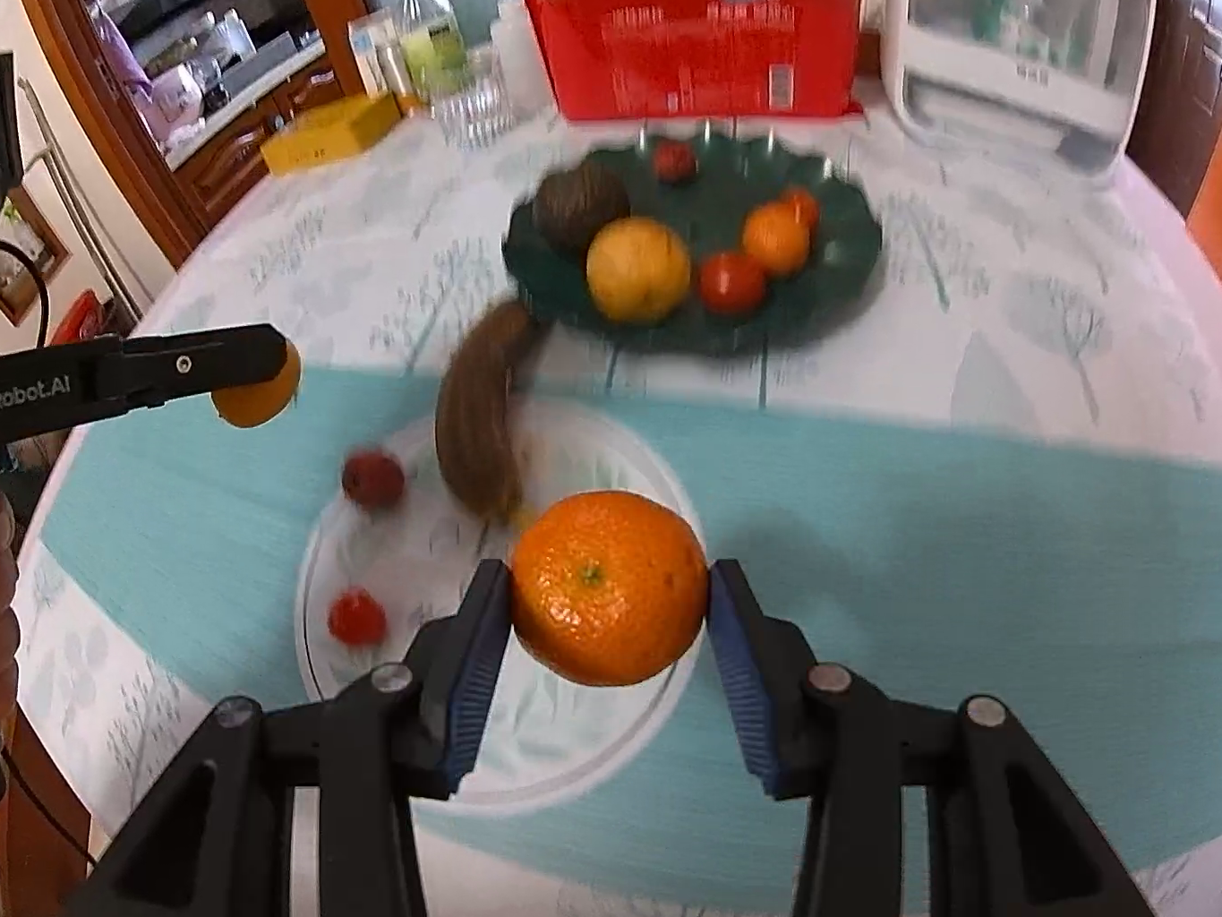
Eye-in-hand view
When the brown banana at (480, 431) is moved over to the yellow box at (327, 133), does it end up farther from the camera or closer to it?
farther
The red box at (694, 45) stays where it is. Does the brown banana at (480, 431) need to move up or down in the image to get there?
up
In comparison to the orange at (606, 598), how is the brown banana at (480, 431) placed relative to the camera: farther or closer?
farther
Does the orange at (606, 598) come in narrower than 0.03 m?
nope
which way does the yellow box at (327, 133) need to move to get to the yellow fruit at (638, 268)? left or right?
right
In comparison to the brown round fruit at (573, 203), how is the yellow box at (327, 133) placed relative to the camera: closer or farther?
farther
